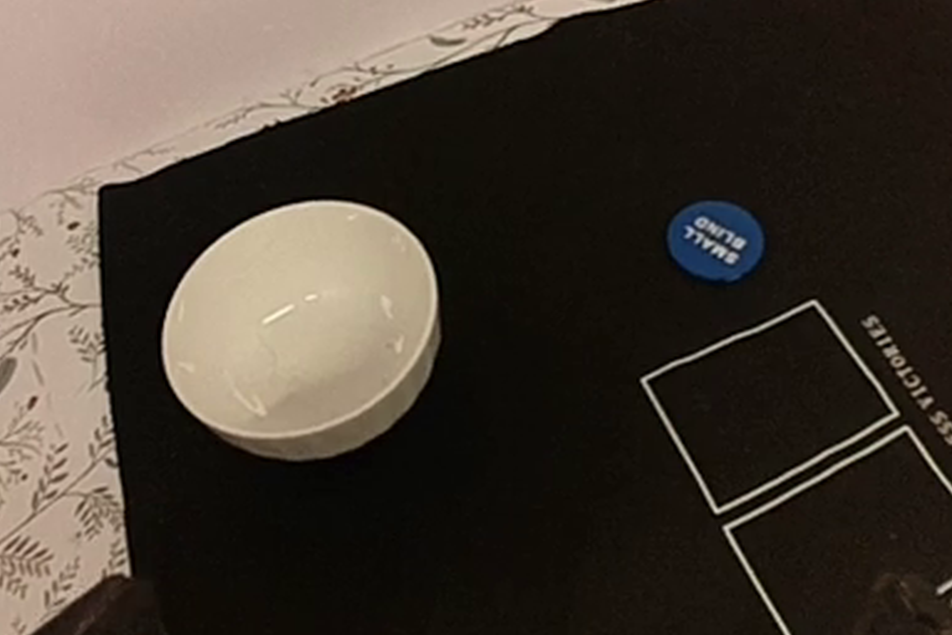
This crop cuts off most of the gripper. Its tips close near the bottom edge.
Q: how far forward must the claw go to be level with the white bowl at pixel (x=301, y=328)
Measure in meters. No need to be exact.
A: 0.25m along the approach axis.
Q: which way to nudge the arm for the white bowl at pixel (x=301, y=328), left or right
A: Left.
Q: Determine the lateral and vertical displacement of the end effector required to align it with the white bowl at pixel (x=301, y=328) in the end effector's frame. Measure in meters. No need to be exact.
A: It's 0.09m to the left and 0.13m down.
